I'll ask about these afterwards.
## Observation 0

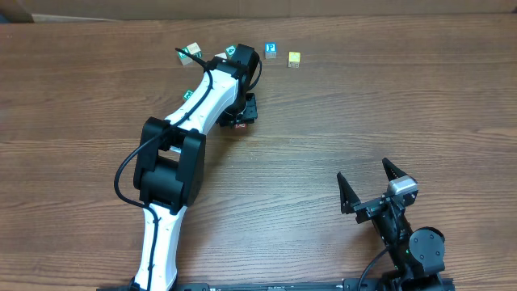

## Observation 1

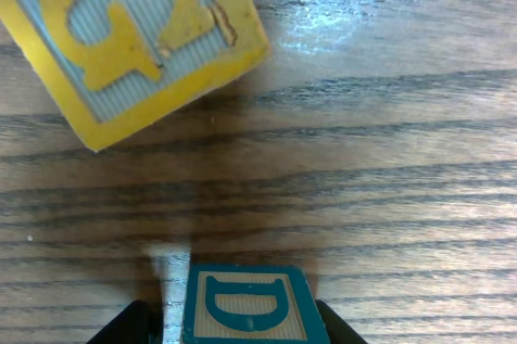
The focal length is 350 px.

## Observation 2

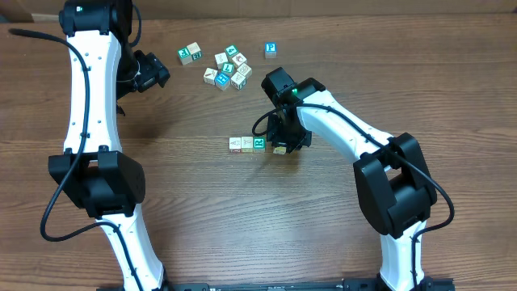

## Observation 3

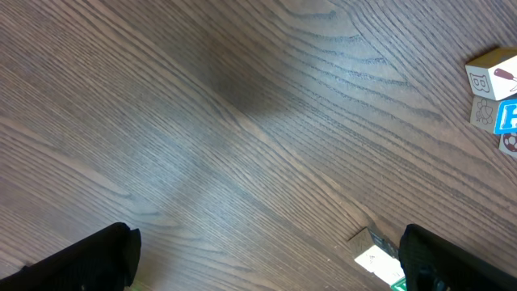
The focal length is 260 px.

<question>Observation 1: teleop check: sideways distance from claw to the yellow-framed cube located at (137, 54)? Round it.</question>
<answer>1 centimetre to the left.</answer>
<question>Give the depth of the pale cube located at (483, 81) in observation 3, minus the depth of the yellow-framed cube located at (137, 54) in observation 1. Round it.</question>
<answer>17 centimetres.</answer>
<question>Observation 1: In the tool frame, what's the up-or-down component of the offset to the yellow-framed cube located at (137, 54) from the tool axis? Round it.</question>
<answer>7 centimetres up.</answer>
